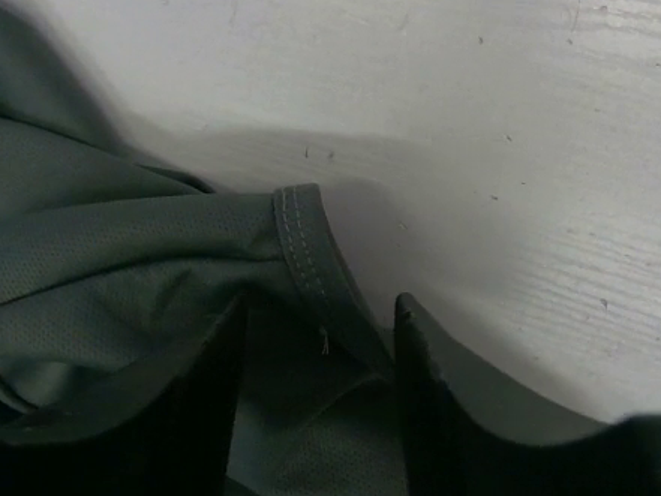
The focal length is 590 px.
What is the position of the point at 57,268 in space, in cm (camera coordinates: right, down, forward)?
(-7.4, 0.6, 16.0)

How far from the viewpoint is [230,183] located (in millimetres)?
197

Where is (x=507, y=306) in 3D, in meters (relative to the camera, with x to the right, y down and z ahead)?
(0.055, 0.018, 0.182)

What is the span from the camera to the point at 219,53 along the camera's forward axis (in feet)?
0.605

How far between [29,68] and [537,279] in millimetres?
172

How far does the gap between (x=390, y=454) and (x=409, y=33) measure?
0.119 m

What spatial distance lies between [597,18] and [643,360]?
100 millimetres

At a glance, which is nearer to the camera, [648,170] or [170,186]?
[648,170]

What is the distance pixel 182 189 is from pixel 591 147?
122mm

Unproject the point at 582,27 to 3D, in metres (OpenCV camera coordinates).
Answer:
(0.067, -0.059, 0.152)

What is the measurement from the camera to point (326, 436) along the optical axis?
0.526ft

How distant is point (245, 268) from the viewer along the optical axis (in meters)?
0.158

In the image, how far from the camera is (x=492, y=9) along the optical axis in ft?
0.516

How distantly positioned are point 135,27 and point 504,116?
0.121 metres

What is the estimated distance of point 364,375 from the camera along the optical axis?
0.541 feet

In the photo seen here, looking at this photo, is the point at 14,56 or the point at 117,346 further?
the point at 14,56

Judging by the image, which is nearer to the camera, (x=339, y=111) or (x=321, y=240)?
(x=321, y=240)

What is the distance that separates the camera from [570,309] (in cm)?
17.6

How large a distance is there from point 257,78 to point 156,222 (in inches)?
2.26

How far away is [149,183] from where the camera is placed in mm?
182

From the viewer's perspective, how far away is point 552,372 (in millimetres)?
184
